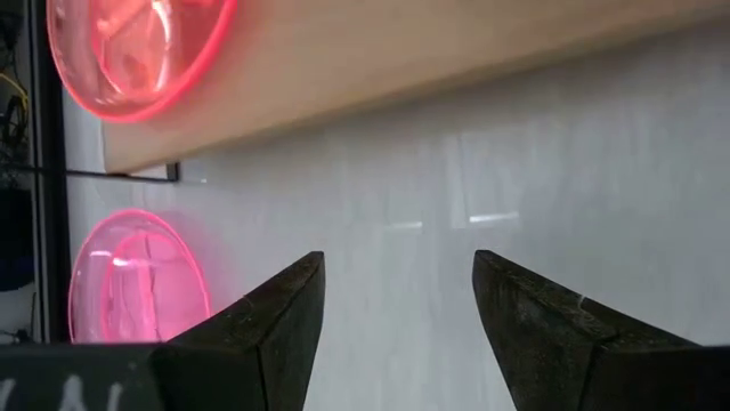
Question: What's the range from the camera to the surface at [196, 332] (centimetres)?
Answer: It's about 6.3 centimetres away.

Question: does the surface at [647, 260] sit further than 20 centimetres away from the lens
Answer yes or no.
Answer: No.

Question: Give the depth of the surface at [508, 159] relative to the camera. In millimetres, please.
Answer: About 175 millimetres from the camera.

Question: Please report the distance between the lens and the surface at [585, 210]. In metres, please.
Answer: About 0.161 metres.

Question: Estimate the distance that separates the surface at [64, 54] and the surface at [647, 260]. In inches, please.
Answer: Approximately 13.0 inches.

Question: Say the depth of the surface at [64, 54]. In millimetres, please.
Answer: Looks like 222 millimetres.

